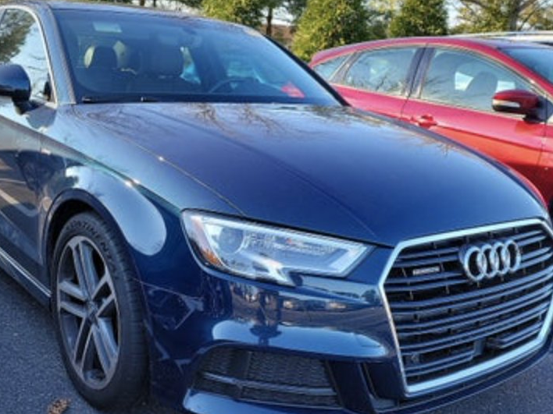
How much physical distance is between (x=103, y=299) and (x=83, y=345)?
24 centimetres

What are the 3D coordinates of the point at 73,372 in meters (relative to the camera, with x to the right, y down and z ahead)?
(-0.78, 0.64, 2.41)

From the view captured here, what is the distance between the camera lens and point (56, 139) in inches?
99.0

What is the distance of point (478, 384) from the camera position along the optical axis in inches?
85.2

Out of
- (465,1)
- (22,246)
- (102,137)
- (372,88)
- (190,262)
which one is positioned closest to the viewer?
(190,262)

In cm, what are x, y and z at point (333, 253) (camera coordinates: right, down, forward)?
(17, 14, 189)

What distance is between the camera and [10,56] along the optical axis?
10.8 ft

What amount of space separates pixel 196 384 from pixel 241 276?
381 mm

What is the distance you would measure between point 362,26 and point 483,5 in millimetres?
11976

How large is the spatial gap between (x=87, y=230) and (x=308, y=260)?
85cm

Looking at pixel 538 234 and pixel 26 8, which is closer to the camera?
pixel 538 234

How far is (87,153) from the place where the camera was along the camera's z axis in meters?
2.32

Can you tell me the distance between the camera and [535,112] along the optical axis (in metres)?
4.42

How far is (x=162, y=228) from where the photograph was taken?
1987mm

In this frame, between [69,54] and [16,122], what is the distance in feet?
1.29

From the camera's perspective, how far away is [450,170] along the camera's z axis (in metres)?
2.41

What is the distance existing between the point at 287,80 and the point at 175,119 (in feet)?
3.61

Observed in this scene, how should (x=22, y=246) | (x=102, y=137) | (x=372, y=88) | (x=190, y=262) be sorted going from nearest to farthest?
(x=190, y=262), (x=102, y=137), (x=22, y=246), (x=372, y=88)

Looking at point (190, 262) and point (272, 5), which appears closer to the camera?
point (190, 262)

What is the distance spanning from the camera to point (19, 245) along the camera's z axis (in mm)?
2849

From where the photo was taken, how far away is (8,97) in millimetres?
2908

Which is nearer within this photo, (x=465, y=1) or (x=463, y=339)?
(x=463, y=339)

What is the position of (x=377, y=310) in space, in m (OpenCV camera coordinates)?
(0.29, 0.30, 1.87)
